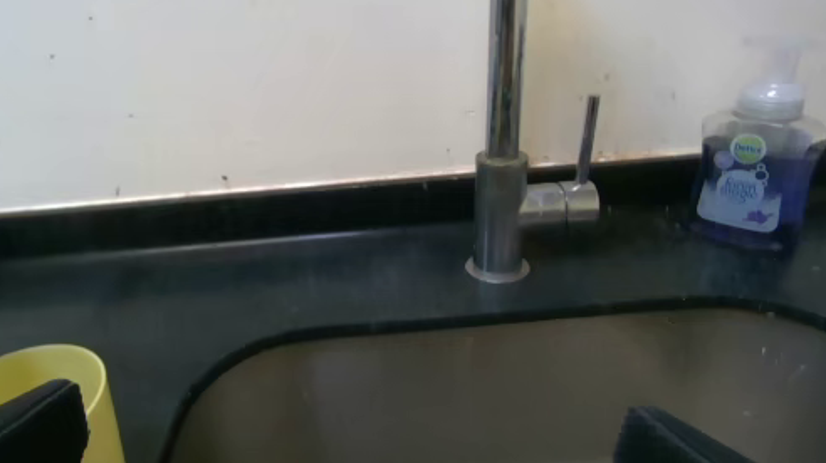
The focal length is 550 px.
Input: Which direction, left or right in the image, do you nudge the soap bottle at column 764, row 141 to move it farther from the yellow cup?
Output: Right
Input: If the yellow cup were moved to the other side of the faucet, which way would it travel in the picture, left or right?
Output: Right
Input: Would moving the gripper leftward in the image take it from the soap bottle at column 764, row 141 toward the faucet?
Output: Yes
Input: Which direction should the soap bottle at column 764, row 141 be pushed, away from the camera or toward the camera, so it ends up the same distance from the lens as the yellow cup?
Output: Toward the camera
Input: Which of the faucet or the yellow cup has the larger y coordinate if y increases upward in the image?
Output: The faucet
